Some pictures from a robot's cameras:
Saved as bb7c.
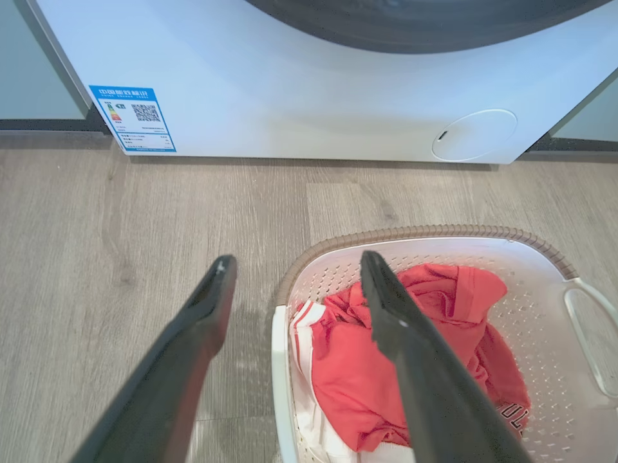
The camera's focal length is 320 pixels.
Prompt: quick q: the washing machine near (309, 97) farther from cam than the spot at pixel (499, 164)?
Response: no

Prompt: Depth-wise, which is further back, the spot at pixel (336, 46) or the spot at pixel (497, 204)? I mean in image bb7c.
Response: spot at pixel (497, 204)

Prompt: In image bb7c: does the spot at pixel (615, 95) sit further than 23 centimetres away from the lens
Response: yes

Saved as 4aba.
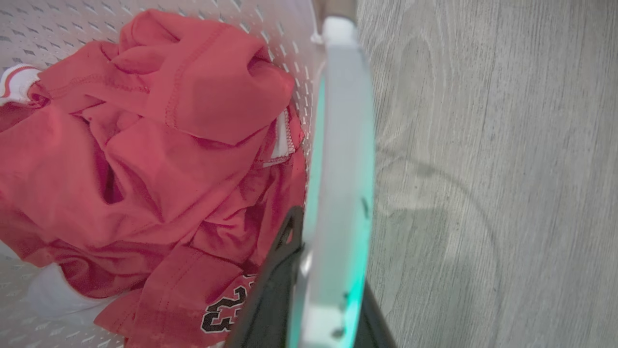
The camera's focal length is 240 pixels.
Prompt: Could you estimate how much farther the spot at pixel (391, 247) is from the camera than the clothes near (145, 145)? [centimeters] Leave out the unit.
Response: 7.9

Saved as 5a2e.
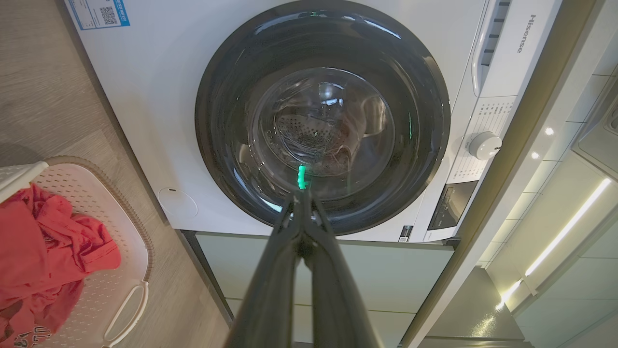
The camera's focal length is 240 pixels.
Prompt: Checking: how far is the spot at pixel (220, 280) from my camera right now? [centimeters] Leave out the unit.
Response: 88.5

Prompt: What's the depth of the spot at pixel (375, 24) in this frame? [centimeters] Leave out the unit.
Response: 32.5

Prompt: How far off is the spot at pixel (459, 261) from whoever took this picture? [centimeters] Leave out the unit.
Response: 64.2

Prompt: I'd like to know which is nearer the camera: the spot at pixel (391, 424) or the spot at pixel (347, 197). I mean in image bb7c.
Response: spot at pixel (391, 424)

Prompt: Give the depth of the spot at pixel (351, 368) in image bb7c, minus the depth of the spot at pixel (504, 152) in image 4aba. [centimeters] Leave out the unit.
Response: 11.1

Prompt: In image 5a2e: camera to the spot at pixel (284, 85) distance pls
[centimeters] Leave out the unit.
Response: 44.1

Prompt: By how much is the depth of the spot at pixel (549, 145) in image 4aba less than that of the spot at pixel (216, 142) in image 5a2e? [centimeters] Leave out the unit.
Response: 26.1

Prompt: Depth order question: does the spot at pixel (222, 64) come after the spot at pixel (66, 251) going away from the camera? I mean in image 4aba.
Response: no

